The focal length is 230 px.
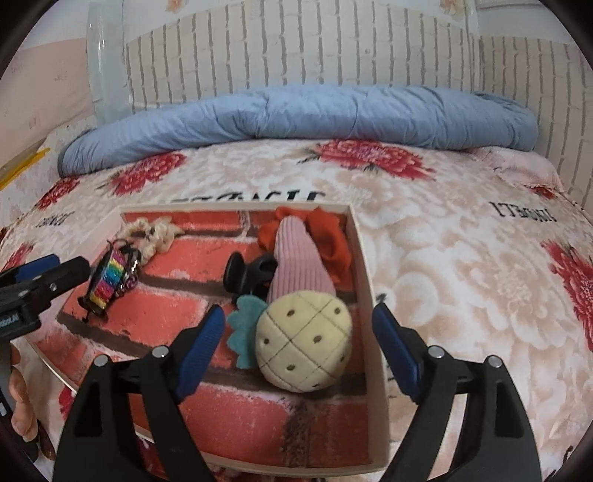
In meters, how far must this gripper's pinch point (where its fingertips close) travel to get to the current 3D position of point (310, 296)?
0.009

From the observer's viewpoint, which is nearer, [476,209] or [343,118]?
[476,209]

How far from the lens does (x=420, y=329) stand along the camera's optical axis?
0.498 ft

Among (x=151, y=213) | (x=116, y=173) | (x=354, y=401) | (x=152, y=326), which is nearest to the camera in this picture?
(x=354, y=401)

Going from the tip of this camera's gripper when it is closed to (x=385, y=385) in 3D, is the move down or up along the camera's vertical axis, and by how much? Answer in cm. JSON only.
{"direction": "down", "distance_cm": 3.9}

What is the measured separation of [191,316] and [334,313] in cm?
12.1

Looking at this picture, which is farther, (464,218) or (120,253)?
(464,218)

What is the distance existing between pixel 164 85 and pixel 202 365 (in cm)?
125.0

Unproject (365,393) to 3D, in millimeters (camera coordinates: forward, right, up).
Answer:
(121, 44, -98)

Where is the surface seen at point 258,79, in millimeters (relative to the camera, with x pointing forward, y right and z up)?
(812, -171, 727)

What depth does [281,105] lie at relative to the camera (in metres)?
0.55

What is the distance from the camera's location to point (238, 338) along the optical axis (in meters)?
0.13

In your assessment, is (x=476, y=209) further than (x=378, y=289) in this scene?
Yes

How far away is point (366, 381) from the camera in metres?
0.13

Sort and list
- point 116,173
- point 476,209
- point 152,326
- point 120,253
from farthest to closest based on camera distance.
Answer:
point 116,173 > point 476,209 > point 120,253 > point 152,326

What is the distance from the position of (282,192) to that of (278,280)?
209 mm

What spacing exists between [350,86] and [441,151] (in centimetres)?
36.6

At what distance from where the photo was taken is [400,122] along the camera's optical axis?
51.7cm

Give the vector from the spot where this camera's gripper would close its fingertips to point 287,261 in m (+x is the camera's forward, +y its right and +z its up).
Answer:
(0.026, -0.008, 0.024)

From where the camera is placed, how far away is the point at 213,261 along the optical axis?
8.71 inches

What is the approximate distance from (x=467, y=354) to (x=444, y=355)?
10.8 centimetres

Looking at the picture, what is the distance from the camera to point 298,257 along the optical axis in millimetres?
159

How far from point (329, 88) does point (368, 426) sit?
805 millimetres

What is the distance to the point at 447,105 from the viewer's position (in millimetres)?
486

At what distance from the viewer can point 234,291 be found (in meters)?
0.15

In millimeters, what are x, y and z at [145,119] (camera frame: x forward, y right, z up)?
(582, -531, 432)

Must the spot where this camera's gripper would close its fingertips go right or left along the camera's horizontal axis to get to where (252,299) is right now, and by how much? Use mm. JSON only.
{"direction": "left", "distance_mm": 28}
